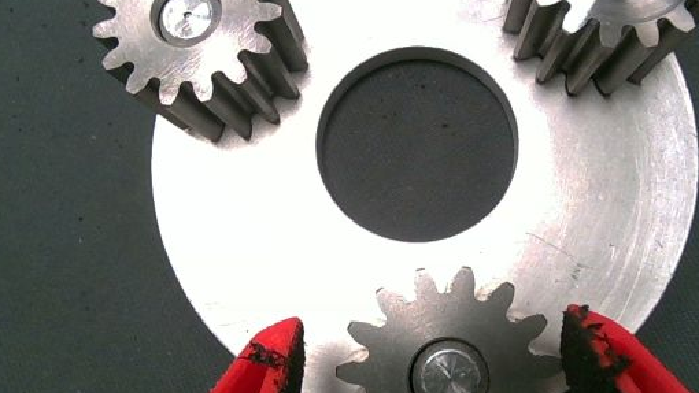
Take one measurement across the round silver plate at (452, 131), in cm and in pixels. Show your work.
Physical span ≈ 13.3 cm
Endpoints: (158, 213), (678, 69)
Apparent span = √((678 − 158)² + (213 − 69)²) = 540 px
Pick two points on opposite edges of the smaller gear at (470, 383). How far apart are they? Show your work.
Physical span ≈ 3.2 cm
Endpoints: (361, 387), (538, 381)
Apparent span = √((538 − 361)² + (387 − 381)²) = 177 px
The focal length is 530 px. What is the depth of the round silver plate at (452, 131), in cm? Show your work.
Depth = focal length × physical span / apparent span = 530 × 13.3 / 540 = 13.1 cm
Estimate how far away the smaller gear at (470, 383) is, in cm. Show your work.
Depth = focal length × physical span / apparent span = 530 × 3.2 / 177 = 9.6 cm
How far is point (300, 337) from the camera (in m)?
0.091
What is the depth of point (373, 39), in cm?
13.5
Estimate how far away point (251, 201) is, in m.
0.128
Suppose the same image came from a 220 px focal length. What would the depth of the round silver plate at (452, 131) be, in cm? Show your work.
Depth = focal length × physical span / apparent span = 220 × 13.3 / 540 = 5.4 cm
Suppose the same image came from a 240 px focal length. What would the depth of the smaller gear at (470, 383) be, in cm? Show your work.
Depth = focal length × physical span / apparent span = 240 × 3.2 / 177 = 4.3 cm
